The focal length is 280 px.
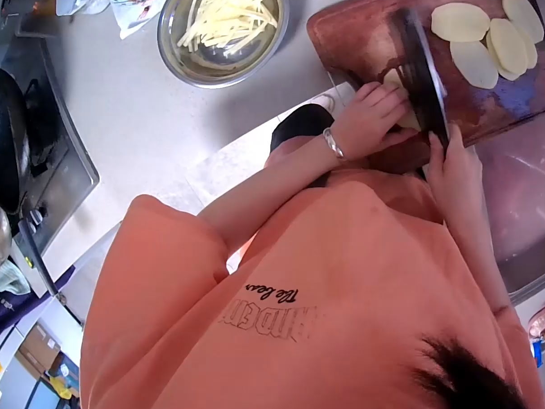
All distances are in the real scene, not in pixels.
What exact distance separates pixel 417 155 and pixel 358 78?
143 mm

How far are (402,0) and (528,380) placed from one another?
1.624 ft

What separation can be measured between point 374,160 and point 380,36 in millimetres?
178

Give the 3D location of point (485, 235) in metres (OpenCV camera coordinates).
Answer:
(0.245, 0.038, 0.252)

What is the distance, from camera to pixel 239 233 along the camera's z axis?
33.7 centimetres

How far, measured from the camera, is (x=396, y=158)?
36.4cm

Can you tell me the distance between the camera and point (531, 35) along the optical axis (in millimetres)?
220

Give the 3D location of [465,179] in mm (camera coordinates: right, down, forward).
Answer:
(209, -28, 247)

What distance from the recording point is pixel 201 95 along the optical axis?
0.40m

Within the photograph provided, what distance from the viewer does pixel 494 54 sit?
26.1 cm

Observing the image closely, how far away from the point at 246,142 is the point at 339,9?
3.418 ft

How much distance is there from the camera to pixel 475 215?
9.83 inches

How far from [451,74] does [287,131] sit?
358 mm

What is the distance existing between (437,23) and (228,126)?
1.149 ft

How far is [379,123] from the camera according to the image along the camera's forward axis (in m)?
0.31

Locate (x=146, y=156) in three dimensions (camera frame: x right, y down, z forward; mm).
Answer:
(-236, -84, 468)

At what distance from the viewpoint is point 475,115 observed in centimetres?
31.3

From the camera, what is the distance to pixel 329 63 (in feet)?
1.08
